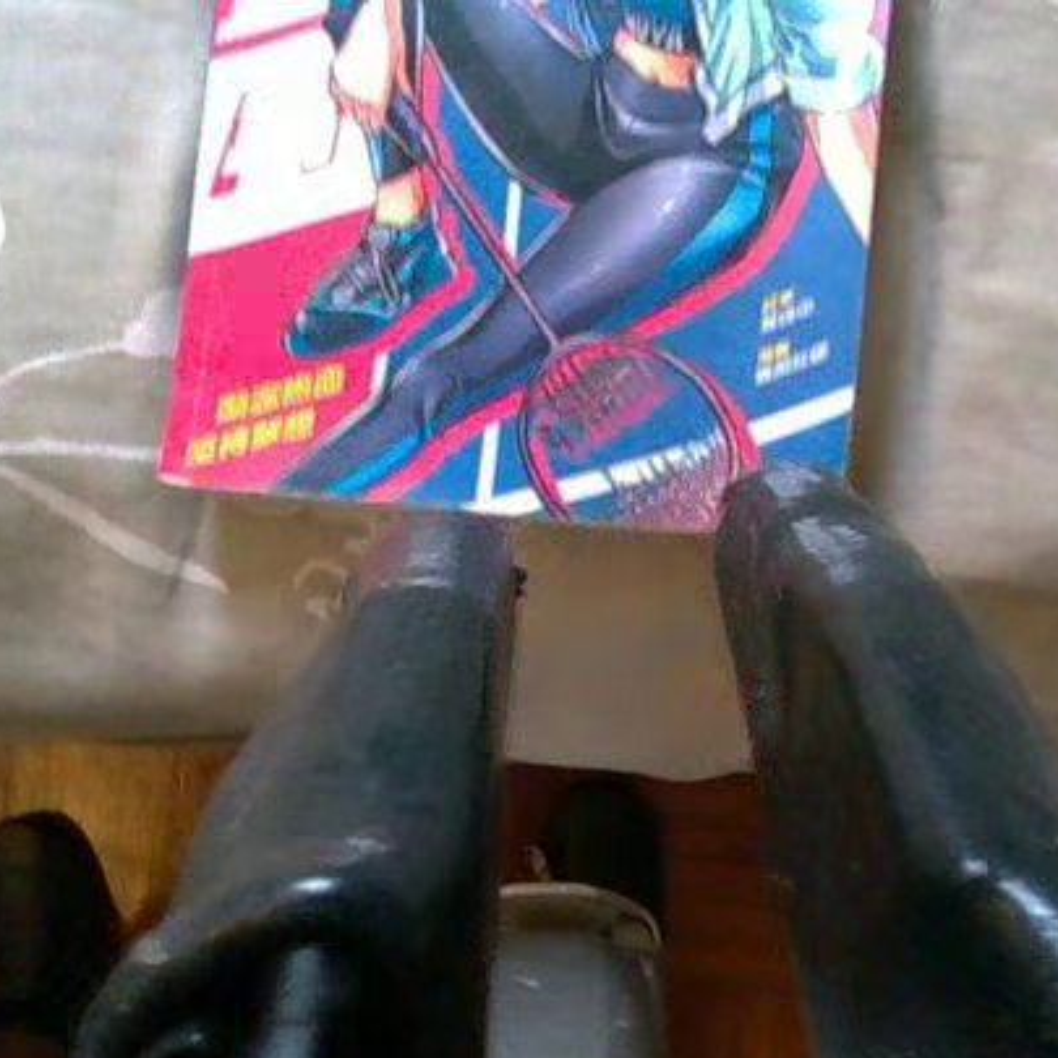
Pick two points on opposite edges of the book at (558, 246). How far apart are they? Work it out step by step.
True span: about 14.3 cm
Opposite edges: (192, 214), (866, 273)
Apparent span = sqrt((866 - 192)^2 + (273 - 214)^2) = 677 px
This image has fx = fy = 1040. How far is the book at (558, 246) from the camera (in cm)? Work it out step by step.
Depth = focal length * true span / apparent span = 1040 * 14.3 / 677 = 22.0 cm
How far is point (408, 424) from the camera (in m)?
0.214
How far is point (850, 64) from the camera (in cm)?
20.9
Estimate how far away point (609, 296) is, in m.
0.212
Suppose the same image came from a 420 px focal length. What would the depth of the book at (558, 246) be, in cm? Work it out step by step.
Depth = focal length * true span / apparent span = 420 * 14.3 / 677 = 8.9 cm
